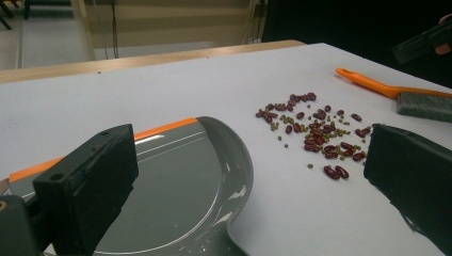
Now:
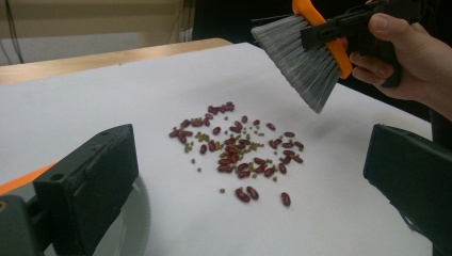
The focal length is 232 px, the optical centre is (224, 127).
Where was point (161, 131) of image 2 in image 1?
[248, 111]
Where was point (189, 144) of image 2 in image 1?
[274, 124]
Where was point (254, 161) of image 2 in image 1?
[341, 145]
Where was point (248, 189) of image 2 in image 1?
[337, 168]
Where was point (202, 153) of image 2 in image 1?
[287, 132]
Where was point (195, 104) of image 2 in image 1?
[277, 91]
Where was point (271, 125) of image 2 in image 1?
[357, 116]
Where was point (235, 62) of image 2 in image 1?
[312, 59]
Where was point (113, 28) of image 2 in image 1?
[190, 37]
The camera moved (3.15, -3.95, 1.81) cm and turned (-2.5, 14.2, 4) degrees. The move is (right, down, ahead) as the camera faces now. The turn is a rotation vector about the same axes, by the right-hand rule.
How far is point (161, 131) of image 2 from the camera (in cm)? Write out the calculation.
In image 1: (248, 111)
Lens distortion: small
Without the rotation = (248, 111) rotated by (2.5, -14.2, -4) degrees = (189, 101)
Parallax in y = 101 - 131 = -30 px
Pixels from centre = 101 - 127 = -26 px
Depth = (focal length · move down - pixels from centre · move ahead) / parallax = (232 · (-3.95) - (-26) · 1.81) / (-30) = (-916.4 - (-47.06)) / (-30) = -869.34 / (-30) = 29.0 cm
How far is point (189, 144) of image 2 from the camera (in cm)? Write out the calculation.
In image 1: (274, 124)
Lens distortion: small
Without the rotation = (274, 124) rotated by (2.5, -14.2, -4) degrees = (215, 113)
Parallax in y = 113 - 144 = -31 px
Pixels from centre = 113 - 127 = -14 px
Depth = (focal length · move down - pixels from centre · move ahead) / parallax = (232 · (-3.95) - (-14) · 1.81) / (-31) = (-916.4 - (-25.34)) / (-31) = -891.06 / (-31) = 28.7 cm
